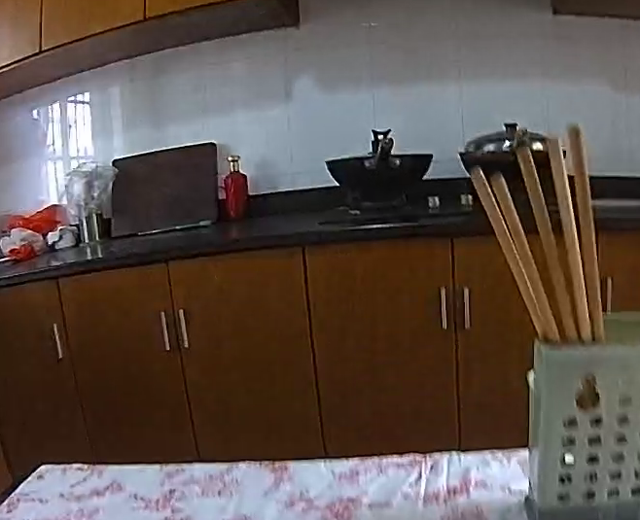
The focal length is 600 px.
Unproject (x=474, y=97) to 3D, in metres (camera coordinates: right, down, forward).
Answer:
(0.515, -0.589, 2.016)

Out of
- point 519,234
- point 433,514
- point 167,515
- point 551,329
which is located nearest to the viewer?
point 519,234

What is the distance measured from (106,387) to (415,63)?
1473 mm

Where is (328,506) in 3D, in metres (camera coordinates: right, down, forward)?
(0.003, 0.194, 0.446)

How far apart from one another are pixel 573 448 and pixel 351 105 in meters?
1.861

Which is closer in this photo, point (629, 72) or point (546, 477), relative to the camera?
point (546, 477)

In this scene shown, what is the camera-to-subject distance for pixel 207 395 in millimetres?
1663

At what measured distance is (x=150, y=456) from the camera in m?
1.724

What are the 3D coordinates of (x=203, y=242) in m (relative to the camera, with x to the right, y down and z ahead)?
(-0.321, -0.056, 1.636)

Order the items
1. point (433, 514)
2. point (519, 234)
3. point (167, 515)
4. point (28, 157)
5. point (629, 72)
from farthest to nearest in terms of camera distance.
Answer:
point (28, 157) > point (629, 72) > point (167, 515) > point (433, 514) > point (519, 234)

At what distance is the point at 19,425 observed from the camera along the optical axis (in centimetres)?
179.6

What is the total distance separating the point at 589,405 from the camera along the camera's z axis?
0.346m

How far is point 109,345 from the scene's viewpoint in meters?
1.691

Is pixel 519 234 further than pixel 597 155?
No

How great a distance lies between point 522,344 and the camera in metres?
1.514

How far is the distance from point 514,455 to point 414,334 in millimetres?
1064

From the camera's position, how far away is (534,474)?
0.376 meters

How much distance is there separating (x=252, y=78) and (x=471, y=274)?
1144 millimetres

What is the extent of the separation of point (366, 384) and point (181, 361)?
1.743 ft

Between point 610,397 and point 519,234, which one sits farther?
point 610,397

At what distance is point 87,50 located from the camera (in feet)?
6.363

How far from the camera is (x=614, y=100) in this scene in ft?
6.333

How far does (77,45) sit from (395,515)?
1.952 meters
